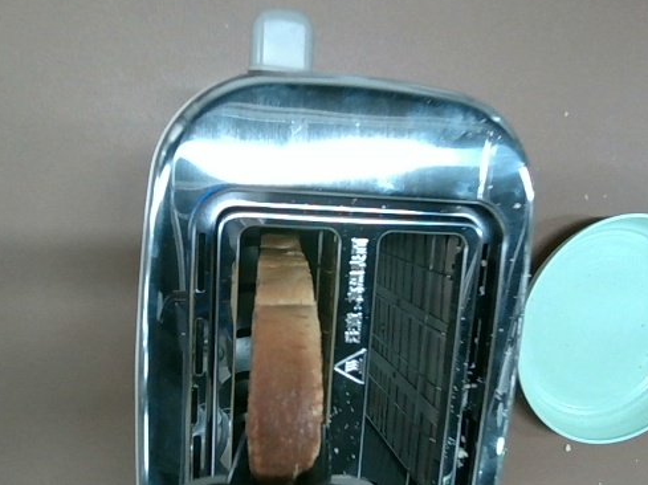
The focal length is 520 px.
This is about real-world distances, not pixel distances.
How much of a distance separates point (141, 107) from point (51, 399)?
0.679 feet

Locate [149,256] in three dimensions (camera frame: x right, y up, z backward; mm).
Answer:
(-60, -5, -174)

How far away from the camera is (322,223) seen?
185mm

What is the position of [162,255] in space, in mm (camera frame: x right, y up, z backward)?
(-55, -4, -173)

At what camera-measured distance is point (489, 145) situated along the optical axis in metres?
0.20

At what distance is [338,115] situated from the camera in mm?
181

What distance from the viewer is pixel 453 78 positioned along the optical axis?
0.39 m

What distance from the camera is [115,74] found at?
1.078ft

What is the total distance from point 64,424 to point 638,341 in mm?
473

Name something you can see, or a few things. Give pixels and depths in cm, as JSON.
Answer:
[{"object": "slice", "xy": [284, 363], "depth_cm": 12.7}]

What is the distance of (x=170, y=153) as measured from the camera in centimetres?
17.1

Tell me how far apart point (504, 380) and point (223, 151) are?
0.15 m

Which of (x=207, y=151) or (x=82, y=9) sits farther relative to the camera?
(x=82, y=9)

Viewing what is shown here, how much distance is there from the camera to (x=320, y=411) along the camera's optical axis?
0.12 meters

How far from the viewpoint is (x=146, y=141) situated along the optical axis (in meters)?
0.34

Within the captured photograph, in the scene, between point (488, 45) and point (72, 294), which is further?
point (488, 45)

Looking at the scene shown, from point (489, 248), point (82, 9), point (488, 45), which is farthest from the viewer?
point (488, 45)

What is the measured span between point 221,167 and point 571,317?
366 millimetres
